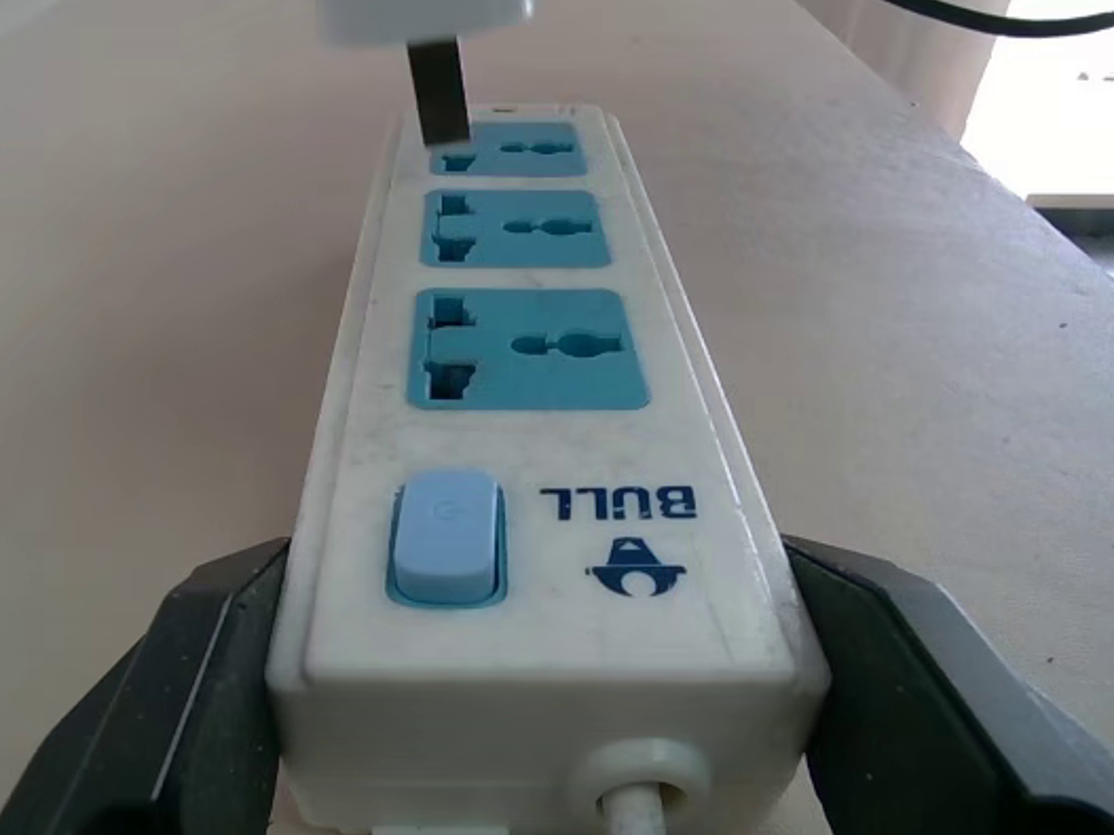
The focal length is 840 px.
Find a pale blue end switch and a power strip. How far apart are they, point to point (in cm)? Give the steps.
Pale blue end switch: at (447, 525), depth ≈ 8.9 cm
Power strip: at (542, 609), depth ≈ 8.5 cm
Difference in the image plane ≈ 1.3 cm
Depth difference = 8.9 - 8.5 = 0.4 cm
Straight-line distance = sqrt(difference in the image plane^2 + depth difference^2) = sqrt(1.3^2 + 0.4^2) = 1.4 cm
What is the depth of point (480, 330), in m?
0.123
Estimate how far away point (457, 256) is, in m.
0.148
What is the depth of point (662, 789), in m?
0.089
